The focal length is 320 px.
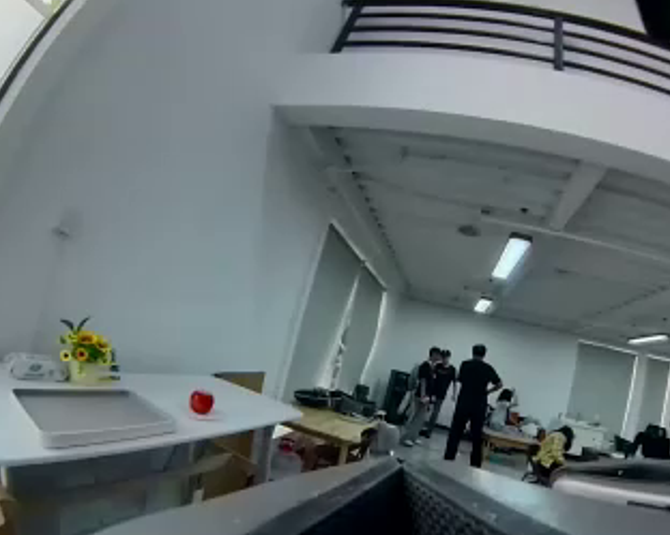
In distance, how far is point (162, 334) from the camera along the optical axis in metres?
1.536

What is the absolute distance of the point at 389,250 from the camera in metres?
4.764

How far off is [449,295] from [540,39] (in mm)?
4293

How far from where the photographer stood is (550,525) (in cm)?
5.0

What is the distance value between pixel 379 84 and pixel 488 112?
0.660 meters

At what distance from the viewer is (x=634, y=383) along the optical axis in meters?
4.018

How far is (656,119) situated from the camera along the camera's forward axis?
3.860 feet

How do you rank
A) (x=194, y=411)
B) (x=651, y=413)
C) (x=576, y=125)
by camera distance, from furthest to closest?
(x=651, y=413) → (x=576, y=125) → (x=194, y=411)

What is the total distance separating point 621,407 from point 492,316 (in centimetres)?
293.6

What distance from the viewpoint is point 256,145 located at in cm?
195.6

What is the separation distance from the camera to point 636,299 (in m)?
3.235

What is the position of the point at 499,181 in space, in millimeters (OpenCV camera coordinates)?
(1301, -725, 2379)

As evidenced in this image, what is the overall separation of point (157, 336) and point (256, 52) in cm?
163.0

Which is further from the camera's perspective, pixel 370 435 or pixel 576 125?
pixel 370 435

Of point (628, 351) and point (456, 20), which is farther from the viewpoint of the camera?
point (628, 351)

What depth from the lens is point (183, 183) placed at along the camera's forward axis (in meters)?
1.532

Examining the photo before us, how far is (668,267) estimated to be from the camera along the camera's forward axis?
232.7 cm

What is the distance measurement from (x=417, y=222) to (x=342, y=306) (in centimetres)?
156.8

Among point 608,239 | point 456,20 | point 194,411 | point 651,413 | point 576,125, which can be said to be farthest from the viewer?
point 651,413

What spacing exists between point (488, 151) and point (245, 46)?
1.701m

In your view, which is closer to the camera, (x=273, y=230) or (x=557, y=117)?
(x=557, y=117)

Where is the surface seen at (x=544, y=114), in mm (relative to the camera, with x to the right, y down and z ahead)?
(1054, -833, 1410)

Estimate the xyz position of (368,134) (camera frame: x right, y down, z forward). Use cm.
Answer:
(23.8, -104.0, 244.9)
